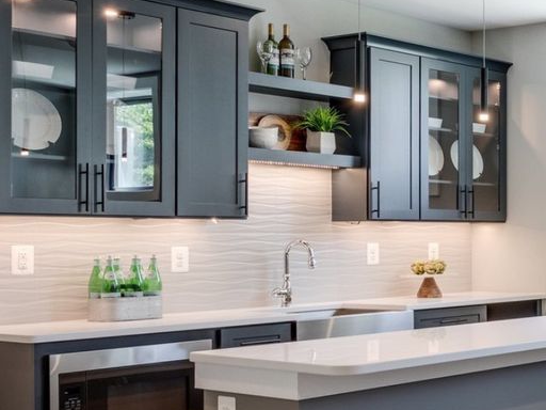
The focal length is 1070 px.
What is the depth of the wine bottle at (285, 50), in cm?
566.0
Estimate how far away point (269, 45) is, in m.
5.582
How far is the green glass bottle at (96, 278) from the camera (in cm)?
465.6
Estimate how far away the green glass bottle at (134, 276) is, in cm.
475.4
